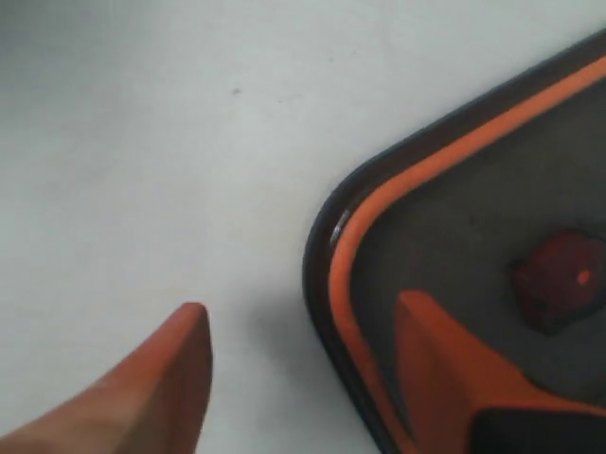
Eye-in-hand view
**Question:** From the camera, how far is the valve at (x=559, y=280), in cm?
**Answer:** 17.4 centimetres

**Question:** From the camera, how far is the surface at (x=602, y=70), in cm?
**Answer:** 15.7 centimetres

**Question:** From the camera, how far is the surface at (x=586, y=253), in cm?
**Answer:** 17.5 centimetres

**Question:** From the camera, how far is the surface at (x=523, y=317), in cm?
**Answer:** 17.9 centimetres

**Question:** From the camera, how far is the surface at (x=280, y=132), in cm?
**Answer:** 14.5 centimetres

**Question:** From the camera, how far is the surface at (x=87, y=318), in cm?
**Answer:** 14.0 centimetres

